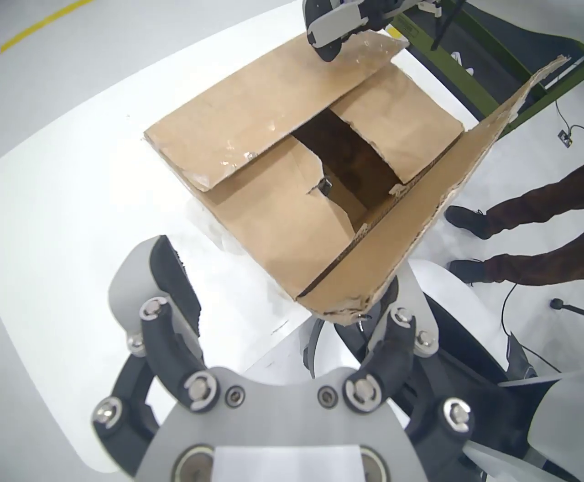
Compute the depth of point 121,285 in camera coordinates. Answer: 8.2 cm.
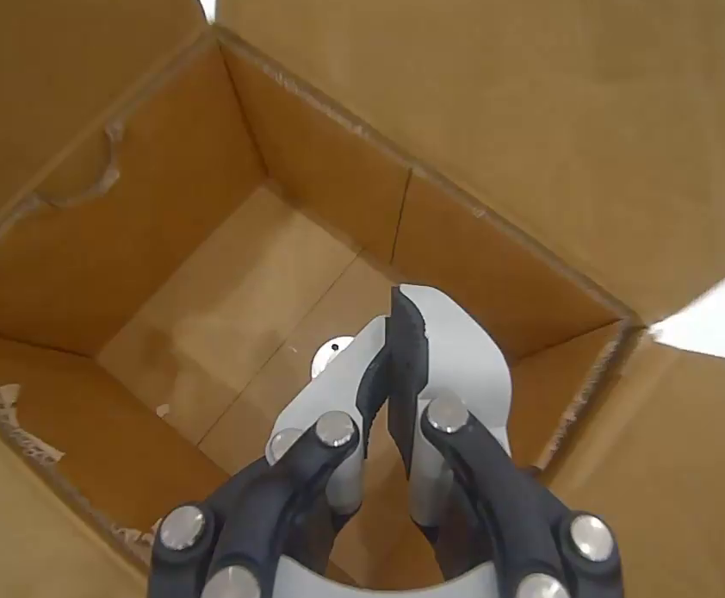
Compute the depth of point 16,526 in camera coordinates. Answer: 16.7 cm.
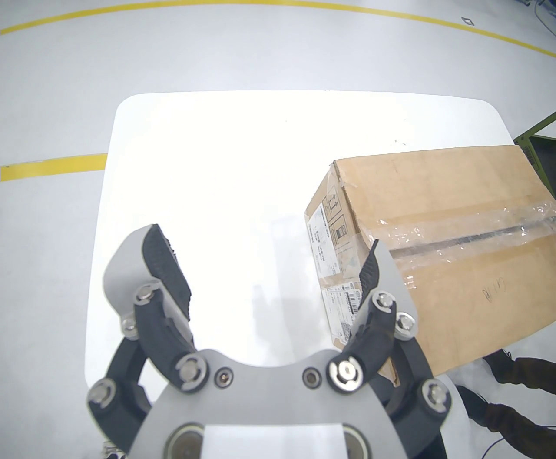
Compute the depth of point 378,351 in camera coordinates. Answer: 6.7 cm.
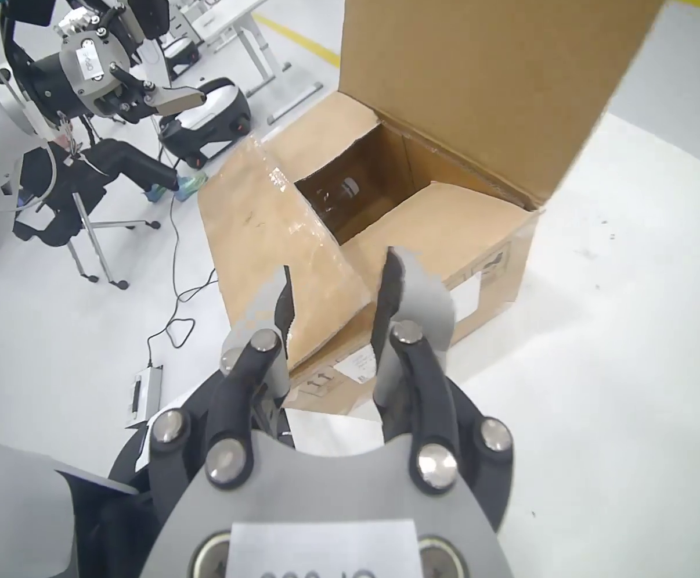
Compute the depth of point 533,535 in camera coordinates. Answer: 23.1 cm.
